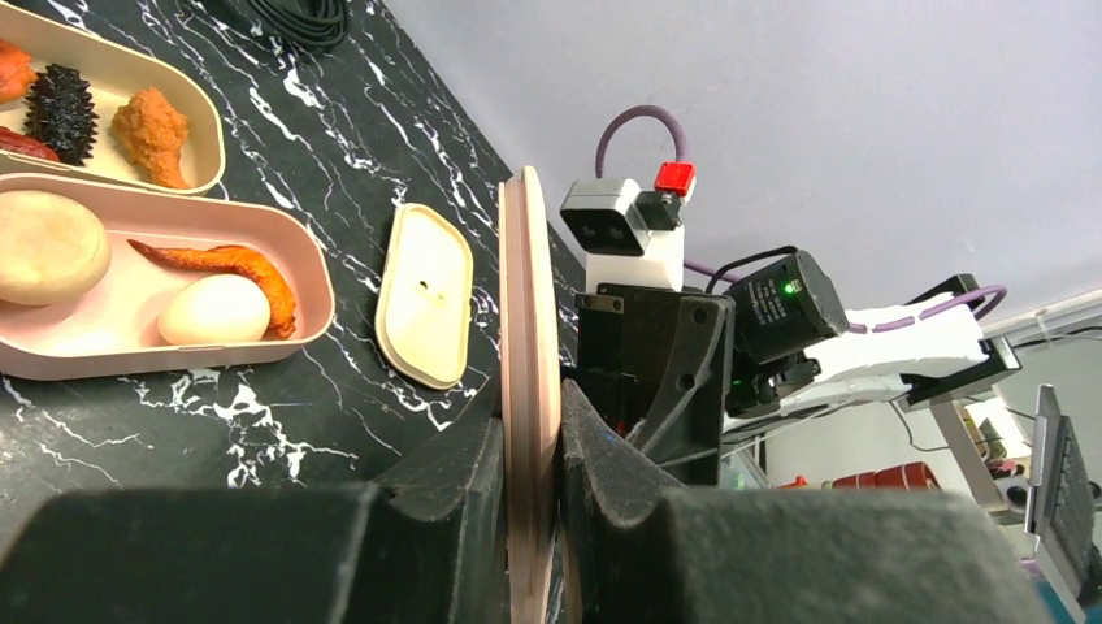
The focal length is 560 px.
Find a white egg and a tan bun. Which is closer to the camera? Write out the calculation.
White egg: at (220, 311), depth ≈ 32.5 cm
Tan bun: at (55, 246), depth ≈ 27.5 cm
Compare the depths: 27.5 < 32.5
Closer: tan bun
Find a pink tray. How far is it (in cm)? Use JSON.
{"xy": [90, 337], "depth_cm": 30.4}
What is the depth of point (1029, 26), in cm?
55.5
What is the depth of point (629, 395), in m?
0.313
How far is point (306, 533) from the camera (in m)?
0.032
